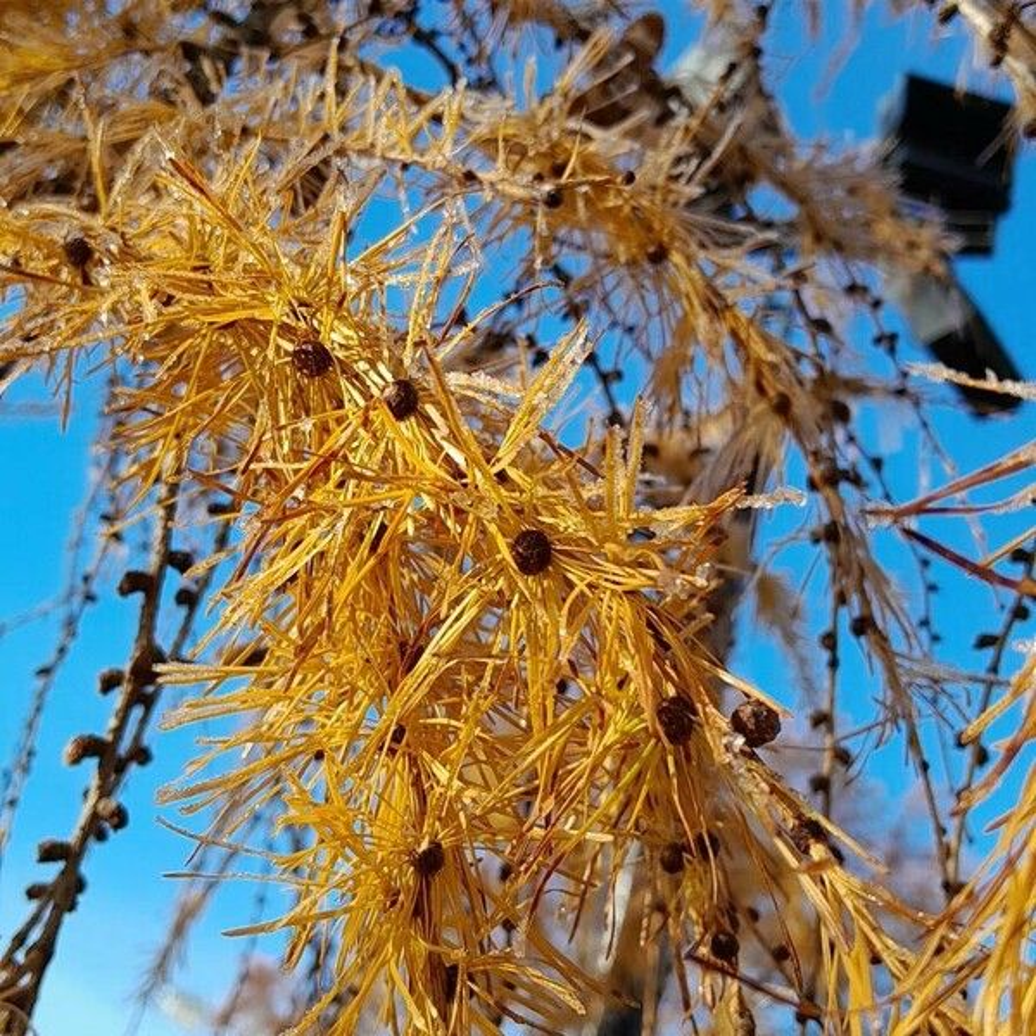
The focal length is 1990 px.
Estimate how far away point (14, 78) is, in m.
1.319
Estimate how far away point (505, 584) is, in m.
1.064
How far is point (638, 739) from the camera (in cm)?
105.5
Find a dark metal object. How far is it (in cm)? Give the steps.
Pixel: (971, 208)
Opposite edges: (943, 83), (974, 411)
Size in pixels = √((974 - 943)² + (411 - 83)²) = 329 px
Real size ≈ 35.0 cm
Depth = focal length × real size / size in pixels = 1990 × 35.0 / 329 = 211.7 cm
